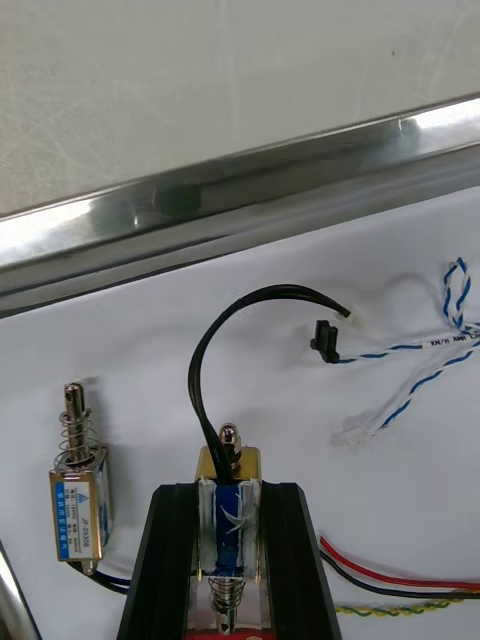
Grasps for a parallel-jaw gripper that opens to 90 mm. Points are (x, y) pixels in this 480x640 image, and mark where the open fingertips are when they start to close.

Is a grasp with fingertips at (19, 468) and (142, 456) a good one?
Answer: Yes

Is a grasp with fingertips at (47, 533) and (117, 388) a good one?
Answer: No

